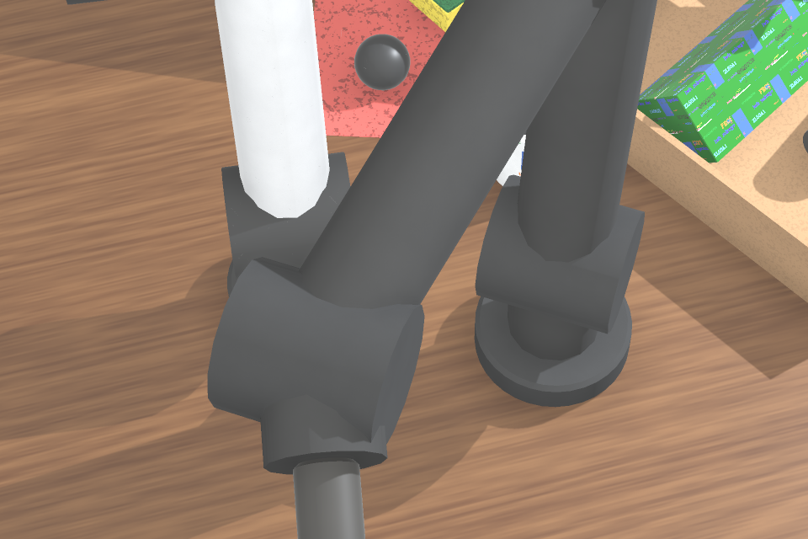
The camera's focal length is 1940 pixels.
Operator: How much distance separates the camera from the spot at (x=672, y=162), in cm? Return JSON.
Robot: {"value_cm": 173}
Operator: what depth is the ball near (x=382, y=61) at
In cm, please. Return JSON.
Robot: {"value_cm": 180}
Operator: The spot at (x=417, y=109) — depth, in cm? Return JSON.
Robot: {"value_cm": 124}
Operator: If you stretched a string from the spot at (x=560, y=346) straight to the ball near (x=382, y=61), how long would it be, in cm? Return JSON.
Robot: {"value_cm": 34}
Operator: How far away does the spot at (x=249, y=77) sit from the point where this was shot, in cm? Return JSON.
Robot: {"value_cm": 146}
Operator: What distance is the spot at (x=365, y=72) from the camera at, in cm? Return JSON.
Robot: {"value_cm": 180}
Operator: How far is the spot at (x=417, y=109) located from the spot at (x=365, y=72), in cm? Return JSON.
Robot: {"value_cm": 57}
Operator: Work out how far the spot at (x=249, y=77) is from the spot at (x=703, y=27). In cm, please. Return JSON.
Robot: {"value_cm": 58}
